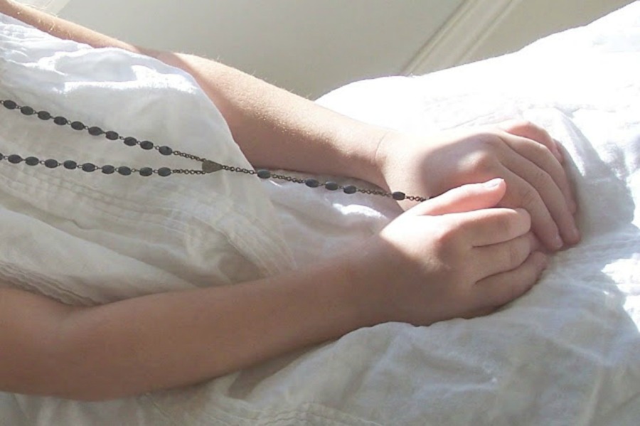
From where this photo was taken, how far away is the rosary chain located at (x=163, y=148)? -> 627 mm
Compute the norm of the vector from the surface at (x=408, y=338) to the rosary chain located at (x=163, y=148). -> 178 mm
Does the surface at (x=408, y=338) appear deeper in the image than the surface at (x=165, y=84)? Return a boolean. -> false
Range to the surface at (x=258, y=196)? -> 632 mm
